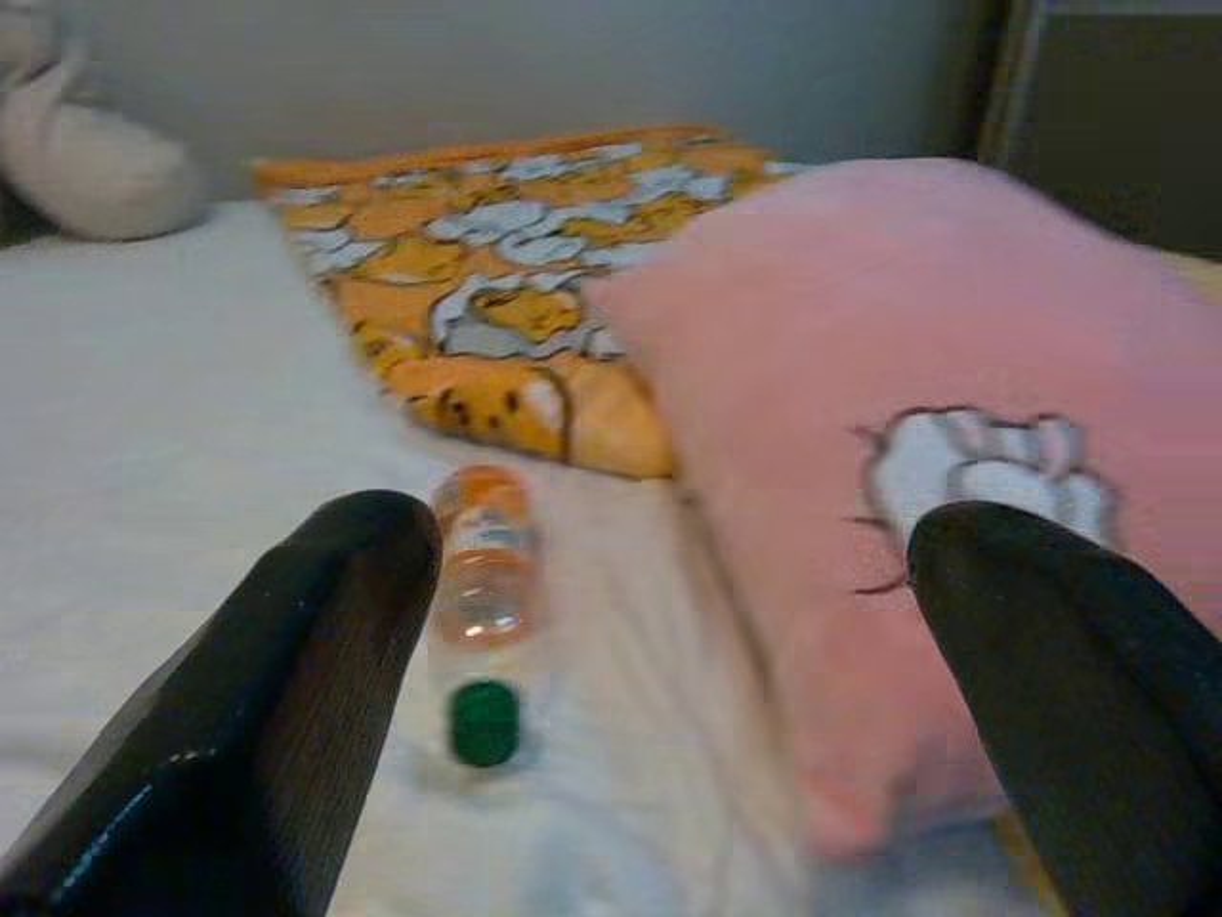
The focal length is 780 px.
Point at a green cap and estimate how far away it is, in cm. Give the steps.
Location: (484, 726)
Endpoints: (484, 681), (484, 767)
Size in the image = 767 - 681 = 86 px
Physical size ~ 3.2 cm
Depth = focal length * physical size / size in the image = 780 * 3.2 / 86 = 29.0 cm
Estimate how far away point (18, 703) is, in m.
0.35
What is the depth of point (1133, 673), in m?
0.06
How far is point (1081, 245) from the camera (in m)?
0.34
